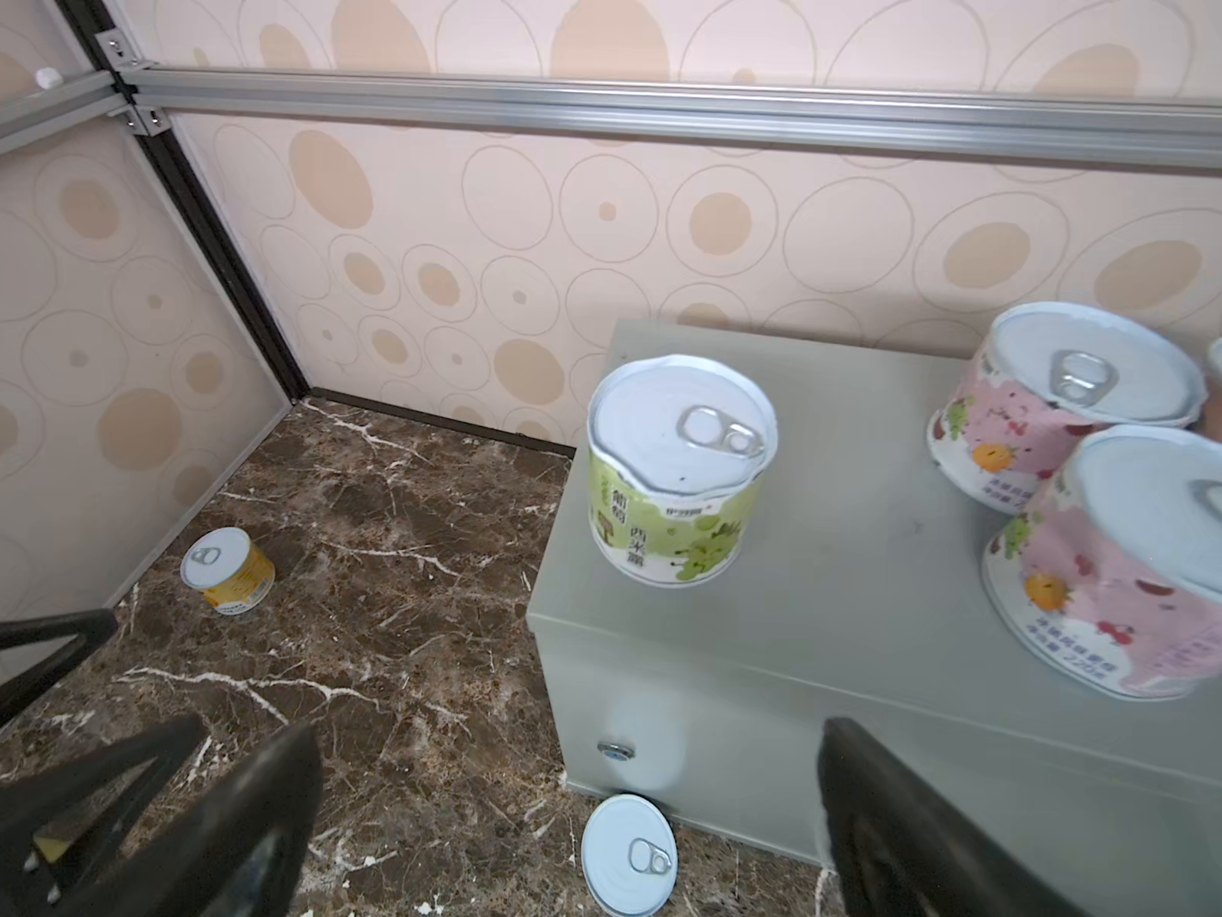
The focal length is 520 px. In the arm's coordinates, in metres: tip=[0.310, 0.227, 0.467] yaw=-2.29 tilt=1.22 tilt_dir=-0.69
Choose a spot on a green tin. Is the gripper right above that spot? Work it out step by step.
Green tin: pixel (676, 470)
Going straight down, the gripper lands at: (601, 916)
Offset right in the image: about 0.040 m
Offset up in the image: about 0.099 m
Image right, in the arm's axes = (cos(yaw), sin(yaw)) = (cos(-2.29), sin(-2.29)) = (-0.659, -0.752)
Image up, in the arm's axes = (-sin(yaw), cos(yaw)) = (0.752, -0.659)
Move = offset right * image right + offset up * image up = 0.040 * (-0.659, -0.752) + 0.099 * (0.752, -0.659) = (0.048, -0.095) m
New position = tip + move = (0.310, 0.227) + (0.048, -0.095) = (0.358, 0.132) m
Length of the move = sqrt(0.048^2 + (-0.095)^2) = 0.106 m
Lined up (within 0.02 m)? 0.106 >= 0.02, so no
